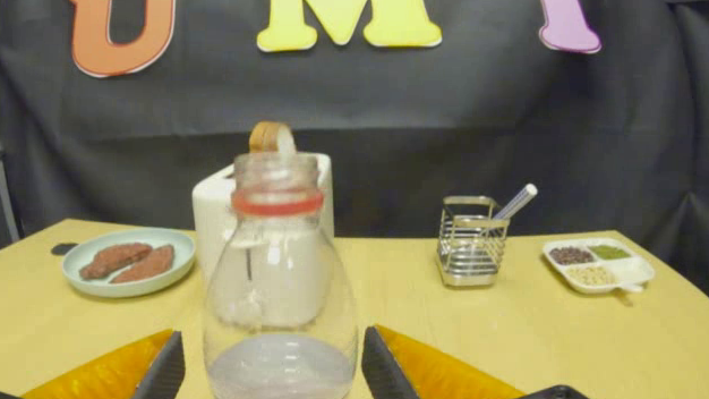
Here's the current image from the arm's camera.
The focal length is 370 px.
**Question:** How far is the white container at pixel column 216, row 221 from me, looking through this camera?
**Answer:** Estimated at 12.5 inches.

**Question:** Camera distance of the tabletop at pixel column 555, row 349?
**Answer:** Somewhere near 12.0 inches.

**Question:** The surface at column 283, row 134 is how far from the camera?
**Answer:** Estimated at 15.3 inches.

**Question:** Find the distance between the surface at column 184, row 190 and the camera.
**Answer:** Maybe 26.1 inches.

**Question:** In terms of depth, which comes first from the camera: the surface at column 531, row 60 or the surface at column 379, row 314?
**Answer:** That's the surface at column 379, row 314.

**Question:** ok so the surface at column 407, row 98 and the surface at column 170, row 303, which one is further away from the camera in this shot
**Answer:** The surface at column 407, row 98 is deeper.

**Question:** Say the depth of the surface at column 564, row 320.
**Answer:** Looks like 13.7 inches.

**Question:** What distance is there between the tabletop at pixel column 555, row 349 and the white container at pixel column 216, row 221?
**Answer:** Roughly 14.3 inches.

